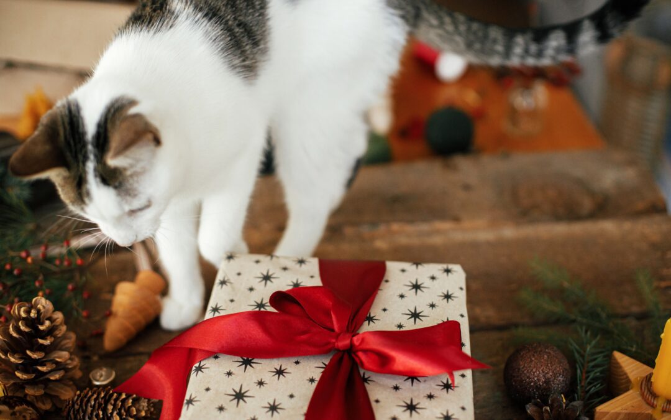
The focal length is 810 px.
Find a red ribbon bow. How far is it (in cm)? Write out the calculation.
Position in the image: (310, 338)
Opposite edges: (117, 389), (460, 330)
Size in pixels = √((460 - 117)² + (389 - 330)²) = 348 px
Real size ≈ 28.6 cm
Distance = focal length × real size / size in pixels = 810 × 28.6 / 348 = 66.6 cm
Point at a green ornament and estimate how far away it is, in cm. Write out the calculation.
Position in the image: (450, 131)
Opposite edges: (426, 126), (472, 136)
Size in pixels = √((472 - 426)² + (136 - 126)²) = 47 px
Real size ≈ 7.0 cm
Distance = focal length × real size / size in pixels = 810 × 7.0 / 47 = 120.6 cm
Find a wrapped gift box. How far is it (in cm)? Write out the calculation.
Position in the image: (304, 373)
Opposite edges: (193, 367), (467, 333)
Size in pixels = √((467 - 193)² + (367 - 333)²) = 276 px
Real size ≈ 22.2 cm
Distance = focal length × real size / size in pixels = 810 × 22.2 / 276 = 65.2 cm
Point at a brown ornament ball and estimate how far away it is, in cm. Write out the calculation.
Position in the image: (537, 373)
Opposite edges: (504, 379), (570, 366)
Size in pixels = √((570 - 504)² + (379 - 366)²) = 67 px
Real size ≈ 5.8 cm
Distance = focal length × real size / size in pixels = 810 × 5.8 / 67 = 70.1 cm
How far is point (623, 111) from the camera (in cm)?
135.5
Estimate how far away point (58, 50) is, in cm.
119.5
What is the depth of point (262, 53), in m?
0.825
